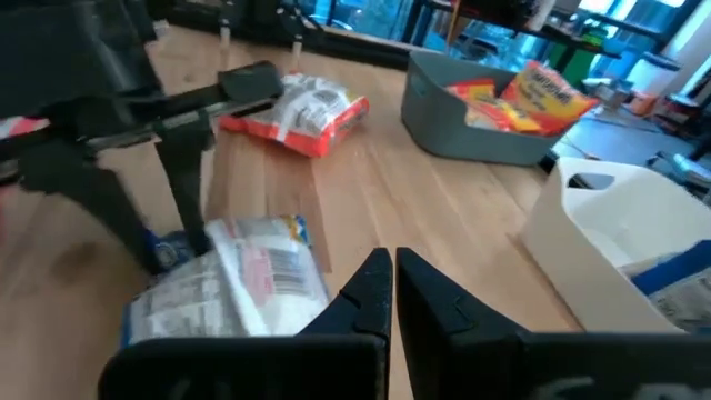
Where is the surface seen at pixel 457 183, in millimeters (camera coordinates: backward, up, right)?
(-392, 17, 103)

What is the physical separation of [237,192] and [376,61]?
42.8cm

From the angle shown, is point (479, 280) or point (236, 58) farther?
point (236, 58)

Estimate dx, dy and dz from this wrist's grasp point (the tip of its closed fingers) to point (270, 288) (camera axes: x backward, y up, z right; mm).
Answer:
(-73, -26, -57)

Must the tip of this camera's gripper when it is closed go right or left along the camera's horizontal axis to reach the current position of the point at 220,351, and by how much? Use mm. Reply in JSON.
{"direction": "left", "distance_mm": 24}

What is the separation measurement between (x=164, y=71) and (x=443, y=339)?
45.4cm

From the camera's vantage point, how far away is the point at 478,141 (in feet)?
1.35

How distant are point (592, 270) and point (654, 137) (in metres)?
4.76

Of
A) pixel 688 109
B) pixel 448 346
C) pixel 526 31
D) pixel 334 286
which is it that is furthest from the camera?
pixel 688 109

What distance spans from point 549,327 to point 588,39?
2.92 metres

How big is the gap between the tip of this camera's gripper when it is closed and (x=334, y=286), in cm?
14.2

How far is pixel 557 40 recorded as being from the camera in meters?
2.42

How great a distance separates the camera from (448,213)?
1.130 feet

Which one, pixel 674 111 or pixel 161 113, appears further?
pixel 674 111

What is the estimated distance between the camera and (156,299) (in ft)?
0.54

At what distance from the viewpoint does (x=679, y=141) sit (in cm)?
393.7

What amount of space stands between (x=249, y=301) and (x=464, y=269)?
0.18 m

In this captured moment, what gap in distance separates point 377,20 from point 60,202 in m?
3.62

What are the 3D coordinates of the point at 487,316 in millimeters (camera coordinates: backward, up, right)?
(-66, -21, 23)

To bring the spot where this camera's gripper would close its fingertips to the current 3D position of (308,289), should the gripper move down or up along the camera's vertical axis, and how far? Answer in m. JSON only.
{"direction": "down", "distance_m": 0.030}

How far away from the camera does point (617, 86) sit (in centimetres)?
411.4

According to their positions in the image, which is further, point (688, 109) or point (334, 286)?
point (688, 109)

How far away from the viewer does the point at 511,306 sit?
10.74 inches

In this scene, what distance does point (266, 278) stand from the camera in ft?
0.61

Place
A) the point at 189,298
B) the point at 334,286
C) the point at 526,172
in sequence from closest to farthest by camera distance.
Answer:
the point at 189,298
the point at 334,286
the point at 526,172

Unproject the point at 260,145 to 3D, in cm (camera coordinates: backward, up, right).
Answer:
(-34.6, 5.3, -9.8)

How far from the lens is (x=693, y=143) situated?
3851 mm
